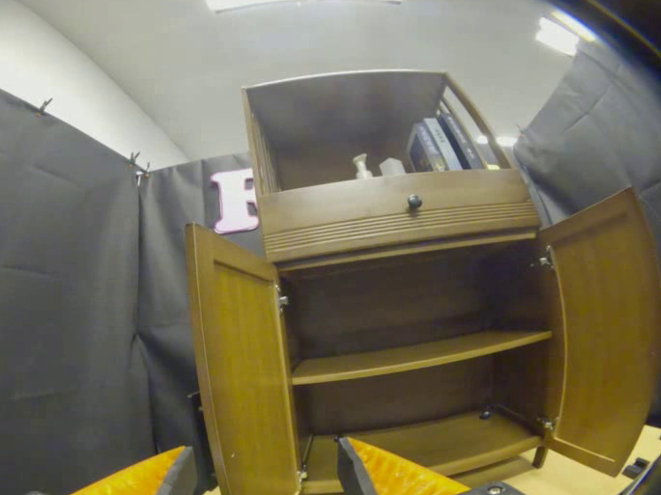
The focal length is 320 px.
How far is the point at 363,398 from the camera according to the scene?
29.70 inches

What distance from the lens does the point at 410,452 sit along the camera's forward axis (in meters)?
0.566

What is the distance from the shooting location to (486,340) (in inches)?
24.15

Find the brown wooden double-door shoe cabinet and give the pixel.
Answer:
[398,220]

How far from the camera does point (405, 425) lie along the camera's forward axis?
29.16 inches

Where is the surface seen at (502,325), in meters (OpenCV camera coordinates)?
(0.496, 0.219, 0.753)

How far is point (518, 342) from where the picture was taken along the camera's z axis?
1.714ft

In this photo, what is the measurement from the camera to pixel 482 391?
2.596 ft

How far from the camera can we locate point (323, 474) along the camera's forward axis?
470 mm

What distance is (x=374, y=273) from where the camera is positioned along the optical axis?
0.858 m

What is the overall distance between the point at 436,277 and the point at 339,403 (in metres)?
0.491

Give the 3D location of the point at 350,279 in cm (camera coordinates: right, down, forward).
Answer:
(5.6, 9.7, 84.4)
